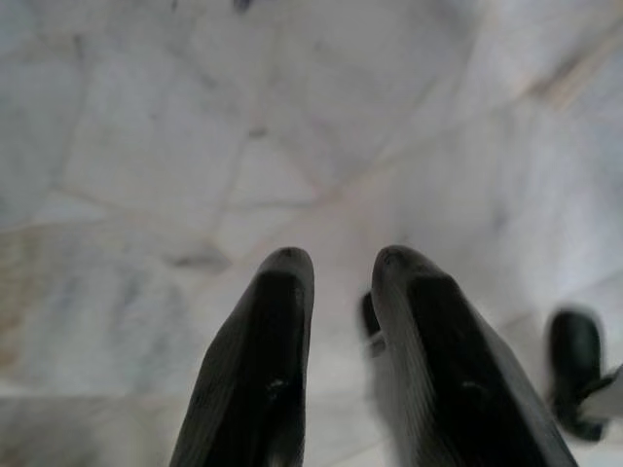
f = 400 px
Q1. closer one? the spot at pixel (420, 262) / the spot at pixel (106, 32)
A1. spot at pixel (420, 262)

Q2. How far does the camera sit from the spot at pixel (86, 288), in inches? Number only.
A2. 31.7

Q3. If you measured from the camera, would the spot at pixel (60, 209) or the spot at pixel (389, 53) be closer?
A3. spot at pixel (389, 53)

Q4. Need depth of the spot at pixel (361, 39) from the camera. Measure in inches. Number only.
A4. 29.1

